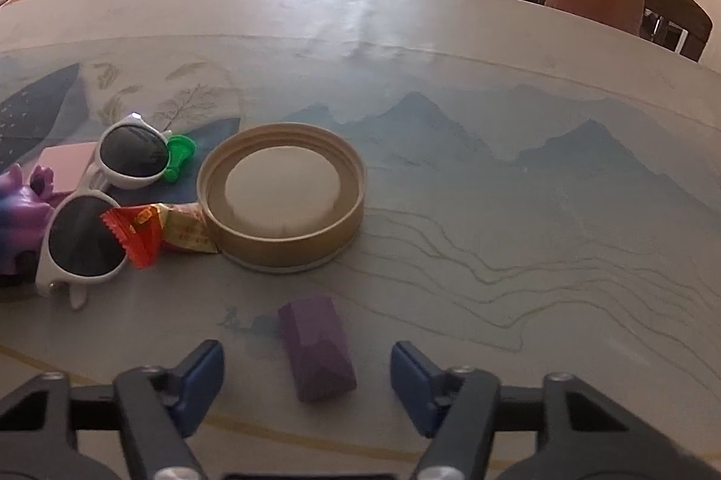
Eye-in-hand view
* **the purple block length:** 3.8 centimeters
* **the purple toy near 7,217 distance to camera:** 16.7 centimeters
* **grip width for the purple block:** 2.2 centimeters
